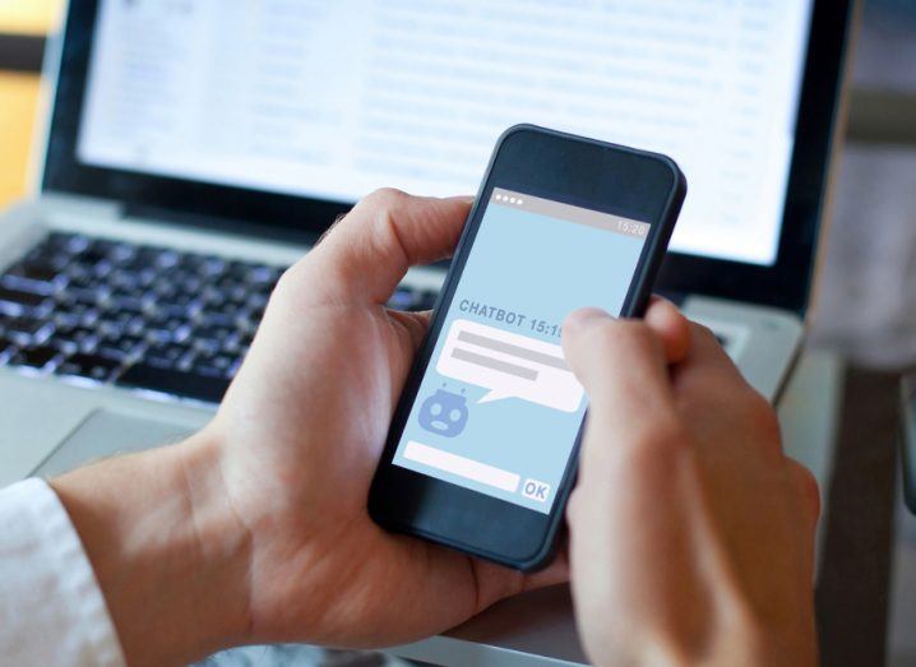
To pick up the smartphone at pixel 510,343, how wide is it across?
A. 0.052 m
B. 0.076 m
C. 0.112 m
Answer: A
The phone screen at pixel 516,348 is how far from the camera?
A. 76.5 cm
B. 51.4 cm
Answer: B
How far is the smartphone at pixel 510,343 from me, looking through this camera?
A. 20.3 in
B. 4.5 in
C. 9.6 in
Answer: A
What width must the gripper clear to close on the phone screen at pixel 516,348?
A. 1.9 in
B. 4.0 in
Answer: A
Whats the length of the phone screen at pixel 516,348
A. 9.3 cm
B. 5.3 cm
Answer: A
